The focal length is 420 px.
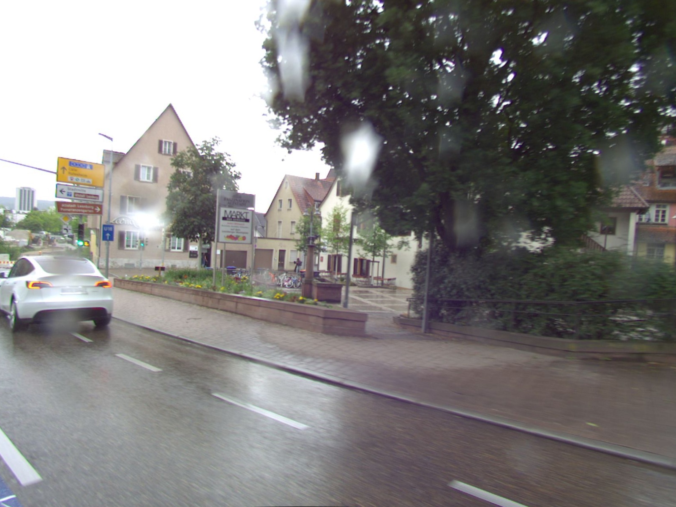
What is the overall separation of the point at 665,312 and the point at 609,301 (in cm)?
98

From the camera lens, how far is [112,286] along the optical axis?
8513mm

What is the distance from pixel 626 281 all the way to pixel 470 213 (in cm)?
461

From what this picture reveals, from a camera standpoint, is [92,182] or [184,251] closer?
[92,182]

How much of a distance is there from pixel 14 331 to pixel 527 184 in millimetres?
10075

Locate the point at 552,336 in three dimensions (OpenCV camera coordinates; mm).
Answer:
(3789, 1432, 7796)

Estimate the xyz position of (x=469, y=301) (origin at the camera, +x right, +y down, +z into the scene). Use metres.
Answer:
(2.93, 1.05, 9.73)

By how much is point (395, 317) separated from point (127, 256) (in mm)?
31335

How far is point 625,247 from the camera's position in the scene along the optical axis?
6.94 meters

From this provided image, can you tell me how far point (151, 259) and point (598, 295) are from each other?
1550 inches

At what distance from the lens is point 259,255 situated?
4618cm

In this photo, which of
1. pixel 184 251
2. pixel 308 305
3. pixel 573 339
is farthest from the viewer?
pixel 184 251

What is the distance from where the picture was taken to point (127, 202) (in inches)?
1504

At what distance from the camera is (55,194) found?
19247 mm

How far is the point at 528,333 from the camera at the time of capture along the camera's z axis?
831 centimetres

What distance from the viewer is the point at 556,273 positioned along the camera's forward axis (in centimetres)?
749

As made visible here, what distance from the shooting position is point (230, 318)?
10827 mm

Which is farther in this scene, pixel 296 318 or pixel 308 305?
pixel 308 305

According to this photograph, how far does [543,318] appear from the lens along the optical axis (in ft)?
27.5

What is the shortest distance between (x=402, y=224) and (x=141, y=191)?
36535mm

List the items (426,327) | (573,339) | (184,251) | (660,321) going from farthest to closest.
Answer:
(184,251)
(426,327)
(573,339)
(660,321)

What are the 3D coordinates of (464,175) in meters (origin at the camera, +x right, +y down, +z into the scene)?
(2.31, -1.40, 7.98)

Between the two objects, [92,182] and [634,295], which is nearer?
[634,295]
